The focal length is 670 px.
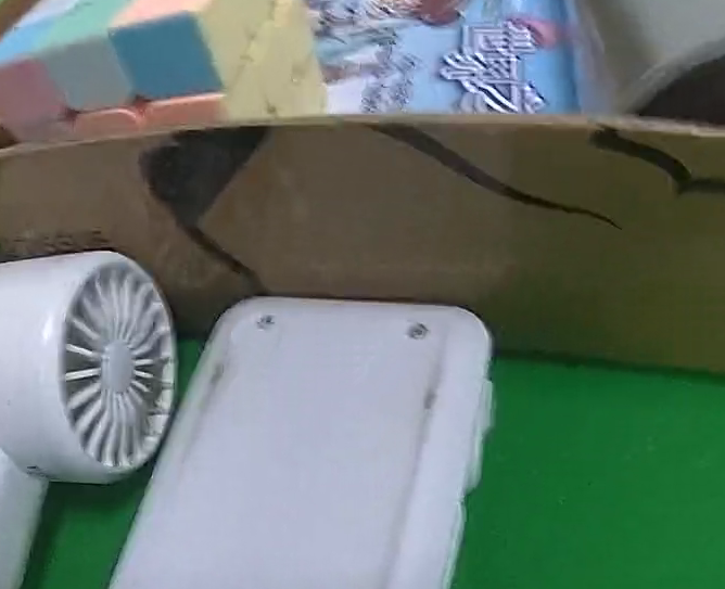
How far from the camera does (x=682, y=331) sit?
13.4cm

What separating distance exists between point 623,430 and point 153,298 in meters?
0.110

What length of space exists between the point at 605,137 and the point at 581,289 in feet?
0.128

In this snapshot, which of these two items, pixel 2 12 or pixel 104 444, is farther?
pixel 2 12

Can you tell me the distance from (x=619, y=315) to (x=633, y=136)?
4.7cm

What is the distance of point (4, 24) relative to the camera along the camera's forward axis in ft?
0.798

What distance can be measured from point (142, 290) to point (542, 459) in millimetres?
96

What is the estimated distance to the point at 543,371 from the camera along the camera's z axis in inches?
5.88

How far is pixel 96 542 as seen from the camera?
0.140m

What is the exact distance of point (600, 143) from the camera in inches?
4.13

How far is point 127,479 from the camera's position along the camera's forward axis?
0.149 m

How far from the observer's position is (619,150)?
0.105 meters

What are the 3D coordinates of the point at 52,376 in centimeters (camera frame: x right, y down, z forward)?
(-6.1, 1.5, 12.3)

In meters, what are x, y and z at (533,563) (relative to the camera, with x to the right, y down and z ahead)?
(0.035, 0.051, 0.121)

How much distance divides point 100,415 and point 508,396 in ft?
0.293

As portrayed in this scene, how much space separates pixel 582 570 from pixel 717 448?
0.042 meters

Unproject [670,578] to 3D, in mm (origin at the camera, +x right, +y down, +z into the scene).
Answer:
(62, 52, 114)

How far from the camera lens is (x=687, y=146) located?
0.100 metres

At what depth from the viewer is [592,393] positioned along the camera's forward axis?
0.471 feet
